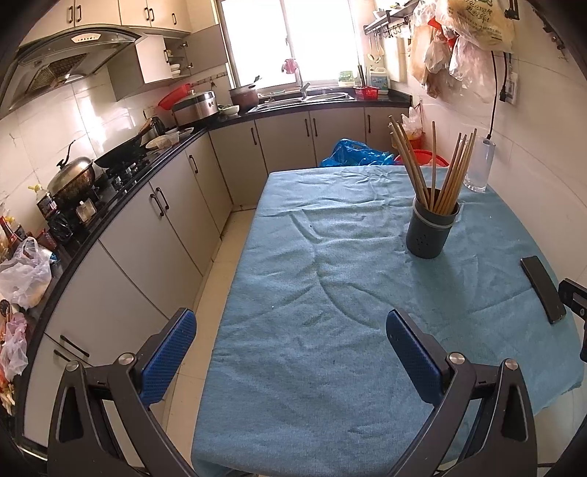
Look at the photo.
### What's the distance to the surface at 395,320 from the camera position, in centimetres? Return JSON.
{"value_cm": 10.0}

### Depth estimate for the surface at 408,266, please. Give it in centimetres. Return JSON.
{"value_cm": 34.3}

### What depth does the camera see the surface at 201,170 at, in centimetres? Return JSON.
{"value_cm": 131.5}

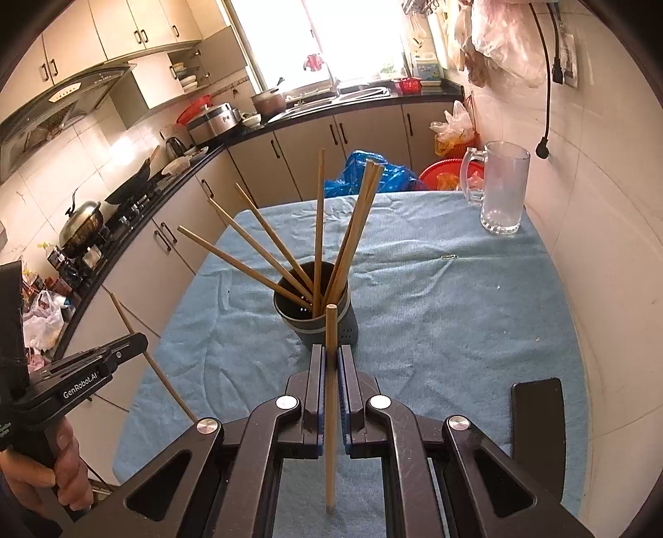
### What's the distance to the surface at 303,314 from the camera position, in centimetres? Return JSON.
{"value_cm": 29.9}

### Depth estimate for the surface at 119,290, please. Give it in centimetres. Return JSON.
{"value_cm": 77.0}

### What depth does the camera see the surface at 514,444 at, in centimetres? Return JSON.
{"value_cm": 17.3}

